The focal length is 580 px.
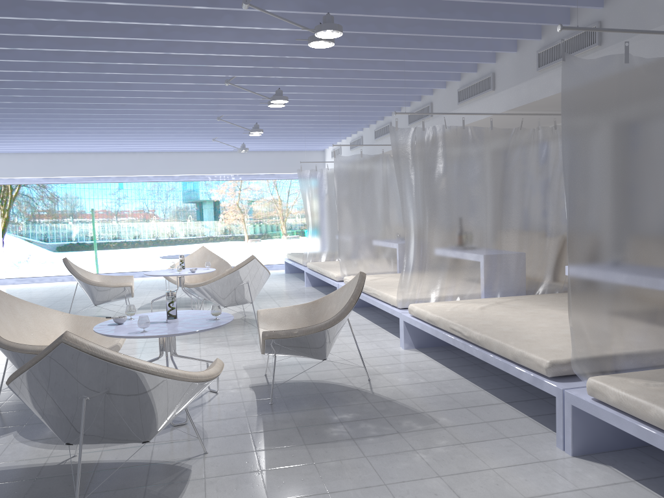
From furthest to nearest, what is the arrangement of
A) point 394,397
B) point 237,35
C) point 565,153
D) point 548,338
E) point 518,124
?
point 518,124, point 237,35, point 394,397, point 548,338, point 565,153

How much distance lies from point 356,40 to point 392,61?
0.89 m

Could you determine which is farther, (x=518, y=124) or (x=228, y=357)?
(x=518, y=124)

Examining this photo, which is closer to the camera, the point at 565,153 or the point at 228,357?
the point at 565,153

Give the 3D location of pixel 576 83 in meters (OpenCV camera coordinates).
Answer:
(1.12, -0.75, 2.63)

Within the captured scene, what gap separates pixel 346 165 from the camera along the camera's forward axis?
693 centimetres

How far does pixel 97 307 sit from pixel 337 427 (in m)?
5.54

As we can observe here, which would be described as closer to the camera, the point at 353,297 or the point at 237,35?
the point at 353,297

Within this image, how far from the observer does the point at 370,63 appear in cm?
524

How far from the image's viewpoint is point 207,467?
2.69 m

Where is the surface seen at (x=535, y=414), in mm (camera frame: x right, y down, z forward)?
(1147, 928, 3234)

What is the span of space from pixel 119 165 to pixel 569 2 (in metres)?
9.25

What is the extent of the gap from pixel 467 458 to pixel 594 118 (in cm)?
168

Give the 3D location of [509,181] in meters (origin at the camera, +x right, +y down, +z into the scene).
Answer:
(1.56, -0.60, 5.06)

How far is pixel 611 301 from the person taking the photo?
2.74 metres

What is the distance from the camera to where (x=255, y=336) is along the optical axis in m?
5.55

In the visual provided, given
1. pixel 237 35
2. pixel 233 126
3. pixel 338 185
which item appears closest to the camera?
pixel 237 35

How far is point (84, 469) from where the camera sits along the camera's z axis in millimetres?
2708

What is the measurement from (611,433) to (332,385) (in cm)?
176

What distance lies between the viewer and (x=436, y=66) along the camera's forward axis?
17.7 feet

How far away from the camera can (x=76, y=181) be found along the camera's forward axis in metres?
11.0

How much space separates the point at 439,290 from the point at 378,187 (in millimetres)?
2459

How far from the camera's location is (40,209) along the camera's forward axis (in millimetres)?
12409
